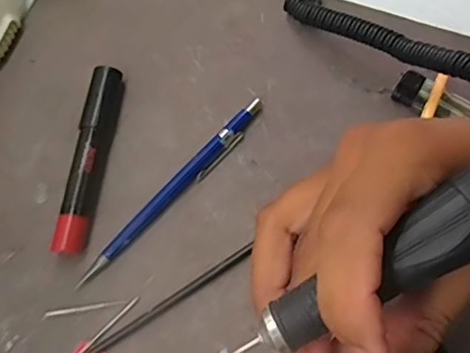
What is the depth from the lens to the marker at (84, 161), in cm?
31.7
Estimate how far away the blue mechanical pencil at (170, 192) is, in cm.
31.4
